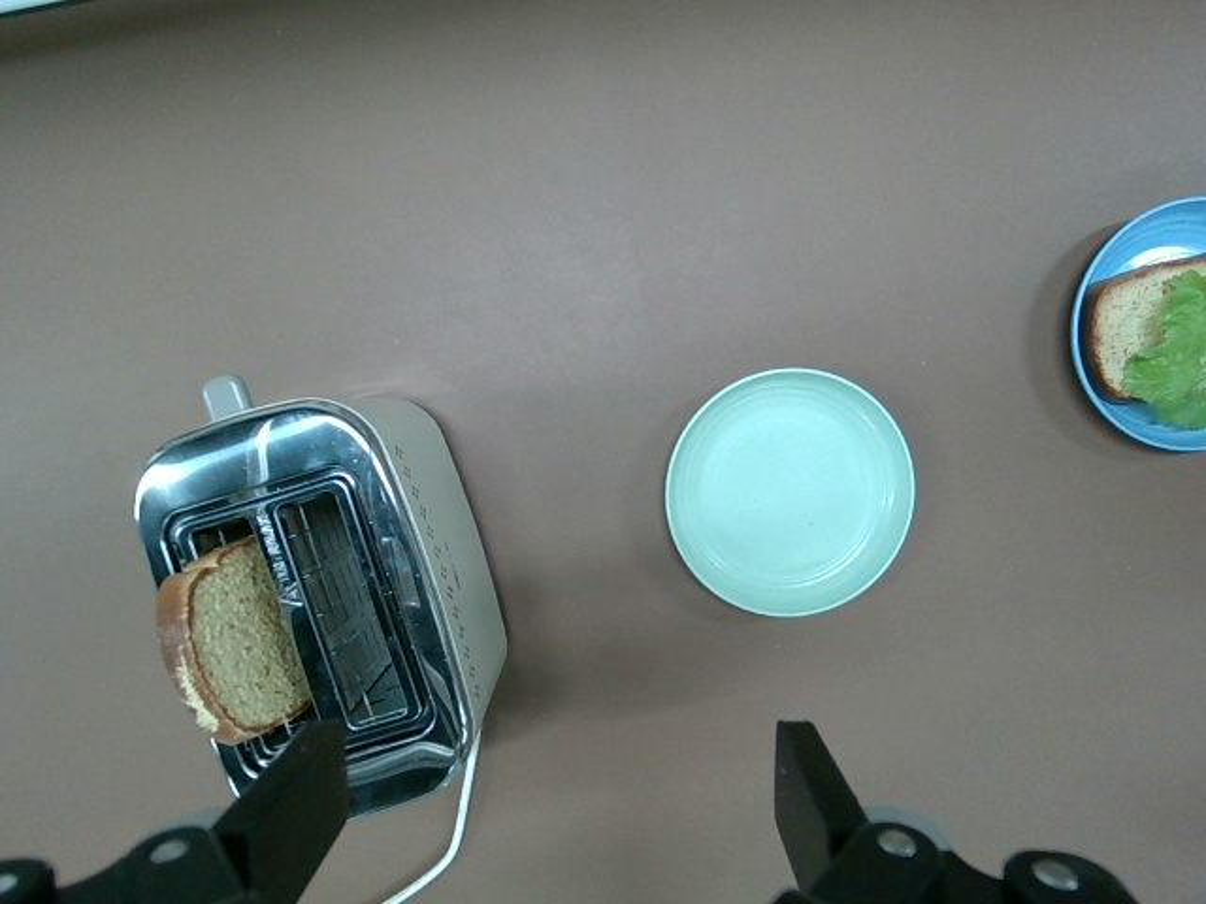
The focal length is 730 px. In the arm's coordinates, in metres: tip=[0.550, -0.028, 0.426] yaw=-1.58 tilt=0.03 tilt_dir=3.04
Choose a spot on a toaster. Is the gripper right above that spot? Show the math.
Toaster: pixel (345, 490)
Going straight down, the gripper lands at: (598, 476)
Gap right in the picture ~ -0.139 m
Gap up in the picture ~ 0.020 m
Picture right, in the arm's axes = (cos(yaw), sin(yaw)) = (cos(-1.58), sin(-1.58)) = (-0.009, -1.000)
Picture up, in the arm's axes = (-sin(yaw), cos(yaw)) = (1.000, -0.009)
Move = gap right * picture right + gap up * picture up = -0.139 * (-0.009, -1.000) + 0.020 * (1.000, -0.009) = (0.021, 0.139) m
New position = tip + move = (0.550, -0.028) + (0.021, 0.139) = (0.571, 0.111) m
Distance to move = sqrt(0.021**2 + 0.139**2) = 0.141 m
Lined up (within 0.02 m)? 0.141 >= 0.02, so no
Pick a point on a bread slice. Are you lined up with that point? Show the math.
Bread slice: pixel (228, 648)
Going straight down, the gripper lands at: (598, 476)
Gap right in the picture ~ -0.198 m
Gap up in the picture ~ -0.062 m
Picture right, in the arm's axes = (cos(yaw), sin(yaw)) = (cos(-1.58), sin(-1.58)) = (-0.009, -1.000)
Picture up, in the arm's axes = (-sin(yaw), cos(yaw)) = (1.000, -0.009)
Move = gap right * picture right + gap up * picture up = -0.198 * (-0.009, -1.000) + (-0.062) * (1.000, -0.009) = (-0.060, 0.199) m
New position = tip + move = (0.550, -0.028) + (-0.060, 0.199) = (0.490, 0.171) m
Distance to move = sqrt((-0.060)**2 + 0.199**2) = 0.208 m
Lined up (within 0.02 m)? 0.208 >= 0.02, so no
